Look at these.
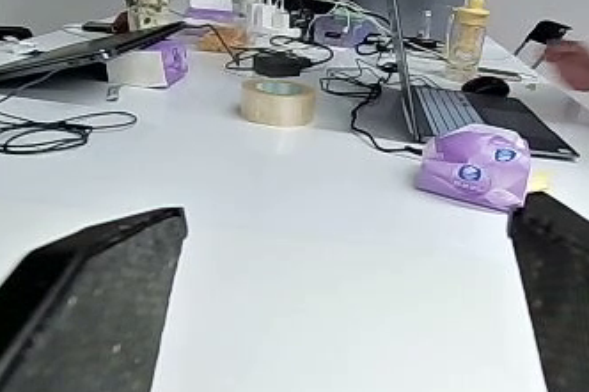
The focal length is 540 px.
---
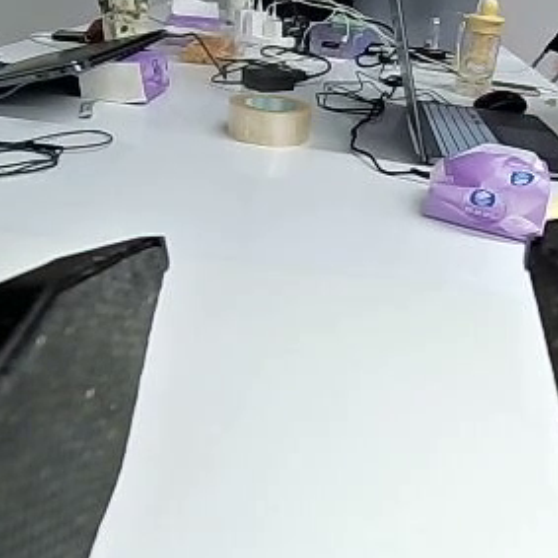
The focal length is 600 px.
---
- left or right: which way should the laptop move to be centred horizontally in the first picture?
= left
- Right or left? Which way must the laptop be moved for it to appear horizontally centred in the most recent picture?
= left
